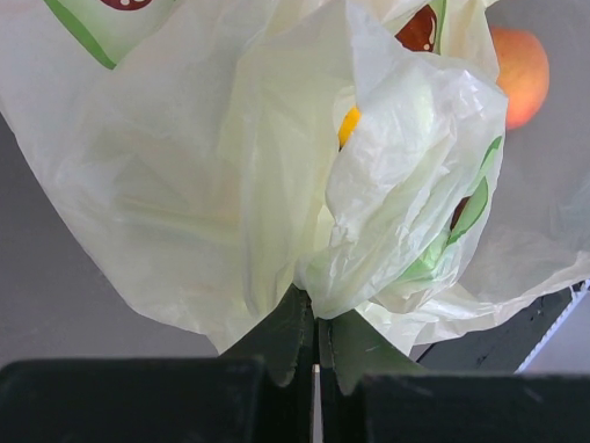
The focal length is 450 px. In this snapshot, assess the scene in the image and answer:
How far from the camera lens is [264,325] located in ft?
0.33

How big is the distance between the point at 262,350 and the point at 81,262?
0.20 m

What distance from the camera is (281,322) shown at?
0.10 metres

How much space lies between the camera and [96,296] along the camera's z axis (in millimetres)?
263

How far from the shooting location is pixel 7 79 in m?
0.21

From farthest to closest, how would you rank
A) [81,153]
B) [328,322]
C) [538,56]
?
[538,56], [81,153], [328,322]

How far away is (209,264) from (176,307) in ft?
0.08

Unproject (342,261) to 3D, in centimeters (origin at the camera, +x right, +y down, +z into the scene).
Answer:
(1.2, 1.0, 11.1)

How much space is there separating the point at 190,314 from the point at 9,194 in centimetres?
12.0

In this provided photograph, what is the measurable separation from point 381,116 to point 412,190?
2.1 centimetres

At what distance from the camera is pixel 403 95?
0.348 feet

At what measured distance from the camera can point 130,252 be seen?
0.647 feet

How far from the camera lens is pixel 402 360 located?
78 millimetres

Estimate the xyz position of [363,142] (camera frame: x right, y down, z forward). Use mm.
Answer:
(16, -18, 105)

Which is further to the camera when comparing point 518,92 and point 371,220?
point 518,92

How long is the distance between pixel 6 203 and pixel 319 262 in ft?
0.64

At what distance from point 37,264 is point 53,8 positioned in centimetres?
12.9

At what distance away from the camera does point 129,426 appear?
3.2cm

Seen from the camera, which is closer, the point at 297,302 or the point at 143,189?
the point at 297,302

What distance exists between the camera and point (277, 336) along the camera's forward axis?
92mm

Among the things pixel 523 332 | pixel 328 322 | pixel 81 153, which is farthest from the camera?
pixel 523 332

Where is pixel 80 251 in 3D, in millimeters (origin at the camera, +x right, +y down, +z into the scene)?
(-119, 16, 255)

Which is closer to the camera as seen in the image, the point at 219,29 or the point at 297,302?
the point at 297,302
